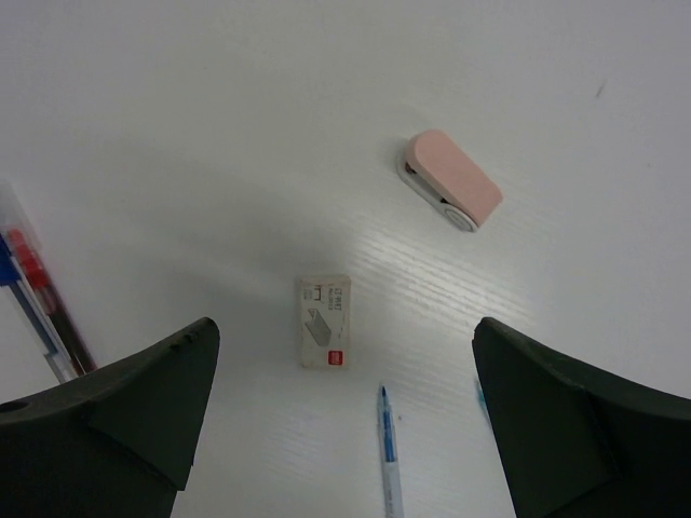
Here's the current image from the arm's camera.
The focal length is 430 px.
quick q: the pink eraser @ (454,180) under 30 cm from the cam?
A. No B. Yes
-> B
